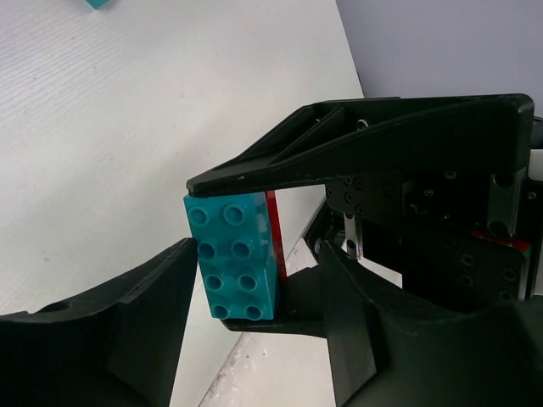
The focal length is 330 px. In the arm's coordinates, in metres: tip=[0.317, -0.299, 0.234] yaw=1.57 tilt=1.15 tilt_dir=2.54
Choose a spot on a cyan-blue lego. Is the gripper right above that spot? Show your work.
Cyan-blue lego: at (231, 231)
Where the gripper would land: (255, 246)
Error right in the picture ≈ -0.013 m
Error up in the picture ≈ 0.008 m
Picture right, in the arm's axes = (cos(yaw), sin(yaw)) = (cos(1.57), sin(1.57)) = (0.001, 1.000)
Picture up, in the arm's axes = (-sin(yaw), cos(yaw)) = (-1.000, 0.001)
Move = error right · picture right + error up · picture up = -0.013 · (0.001, 1.000) + 0.008 · (-1.000, 0.001) = (-0.008, -0.013) m
Target = tip + move = (0.317, -0.299) + (-0.008, -0.013) = (0.309, -0.312) m
Length of the move = √((-0.008)² + (-0.013)²) = 0.015 m
Lined up (within 0.02 m)? 0.015 < 0.02, so yes
